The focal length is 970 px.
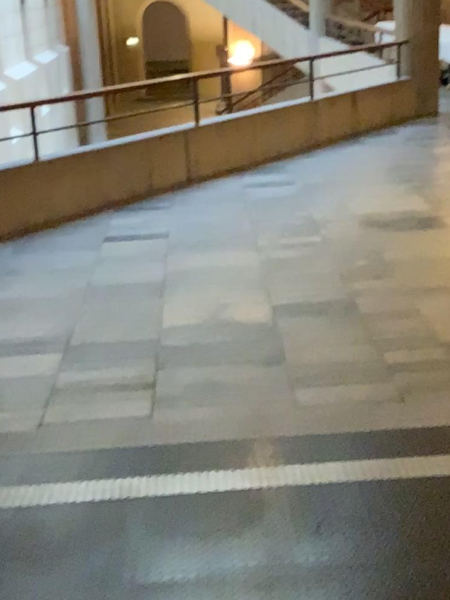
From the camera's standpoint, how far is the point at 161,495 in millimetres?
3325

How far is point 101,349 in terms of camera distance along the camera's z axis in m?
4.73

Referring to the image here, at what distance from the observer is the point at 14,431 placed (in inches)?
156

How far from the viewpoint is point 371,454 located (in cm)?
355

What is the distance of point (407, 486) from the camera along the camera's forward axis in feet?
10.8

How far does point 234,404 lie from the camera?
4.10m

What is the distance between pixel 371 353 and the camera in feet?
14.8
